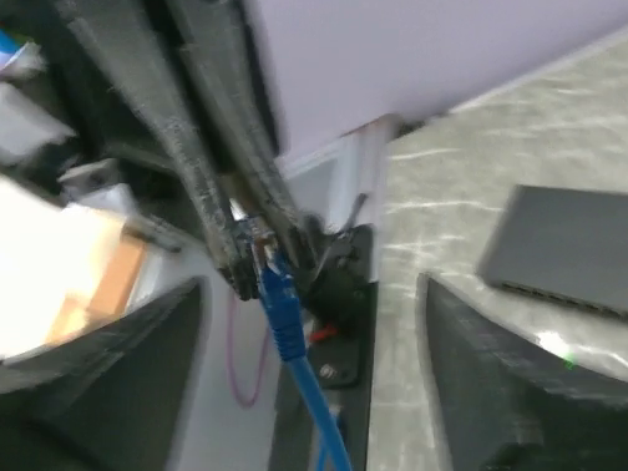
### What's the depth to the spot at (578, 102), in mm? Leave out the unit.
499

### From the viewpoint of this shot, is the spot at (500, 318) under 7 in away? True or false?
false

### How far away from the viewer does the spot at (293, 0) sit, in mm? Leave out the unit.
586

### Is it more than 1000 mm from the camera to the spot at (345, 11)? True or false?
false

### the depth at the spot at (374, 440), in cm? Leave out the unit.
45.4

